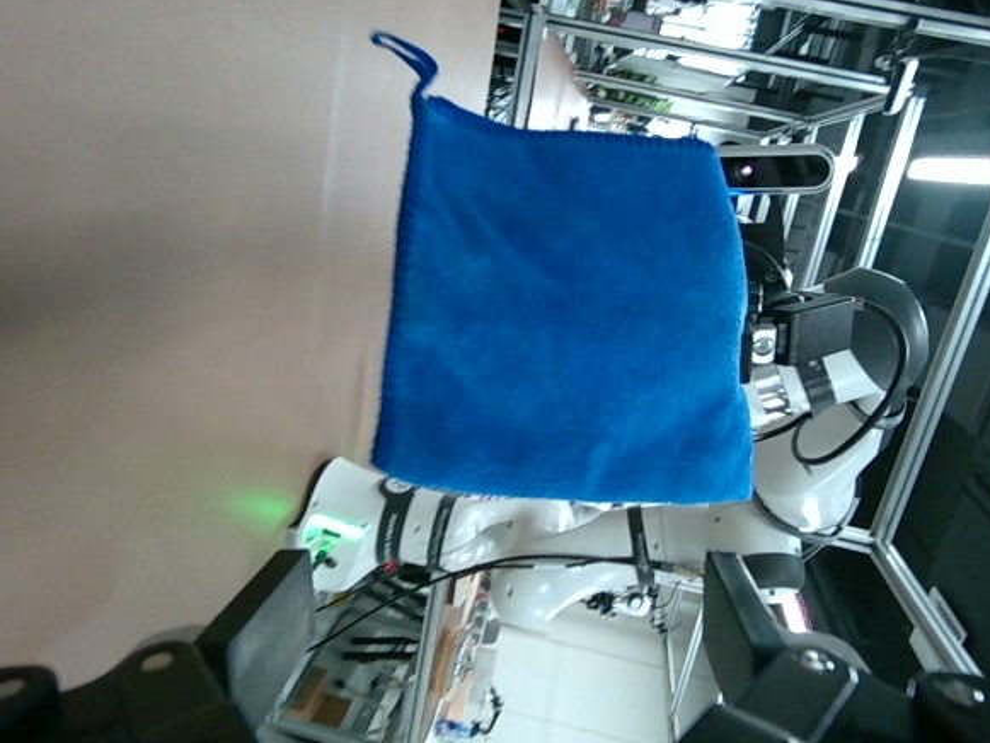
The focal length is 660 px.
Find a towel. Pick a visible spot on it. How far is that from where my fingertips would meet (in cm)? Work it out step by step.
Where the fingertips would meet: at (509, 591), depth ≈ 16.4 cm
Towel: at (569, 307), depth ≈ 23.6 cm
Ahead = object depth - fingertip depth = 23.6 - 16.4 = 7.2 cm
Right of the fingertips ≈ 1.7 cm
Down from the fingertips ≈ -7.4 cm
Straight-line distance = √(ahead² + right² + down²) = √(7.2² + 1.7² + (-7.4)²) = 10.5 cm
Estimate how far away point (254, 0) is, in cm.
58.3
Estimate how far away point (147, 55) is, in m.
0.471
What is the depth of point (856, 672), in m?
0.106
